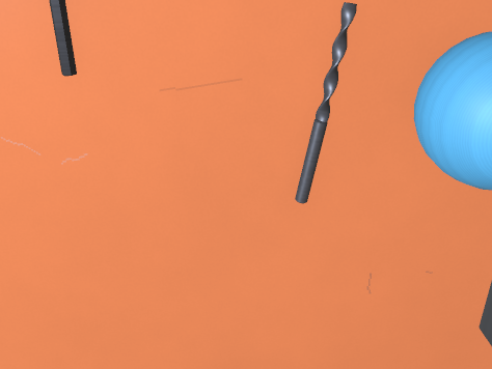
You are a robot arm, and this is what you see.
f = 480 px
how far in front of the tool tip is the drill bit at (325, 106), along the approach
about 3.2 in
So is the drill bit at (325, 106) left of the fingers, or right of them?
right
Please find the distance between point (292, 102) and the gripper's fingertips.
about 3.5 in
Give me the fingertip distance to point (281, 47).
about 3.6 in
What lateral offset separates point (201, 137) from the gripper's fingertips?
left: 0.2 in
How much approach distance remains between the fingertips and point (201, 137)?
about 3.4 in
